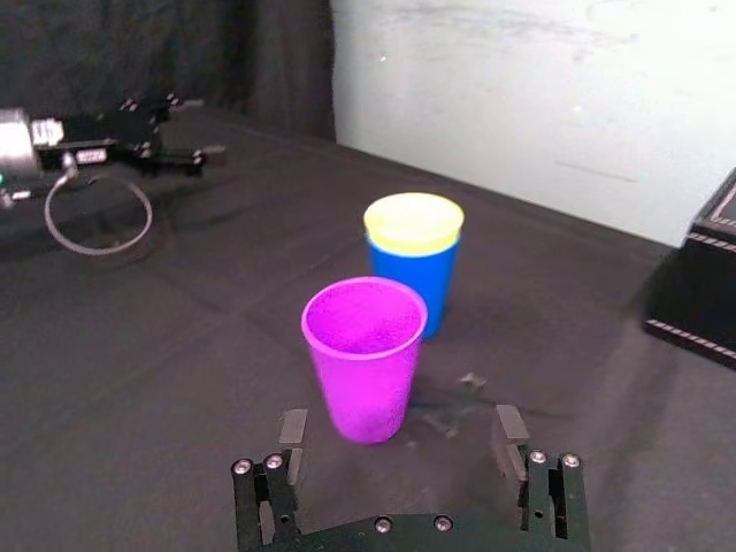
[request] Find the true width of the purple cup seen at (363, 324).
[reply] 5.6cm
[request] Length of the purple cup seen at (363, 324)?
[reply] 9.2cm
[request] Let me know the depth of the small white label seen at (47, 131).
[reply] 37.5cm
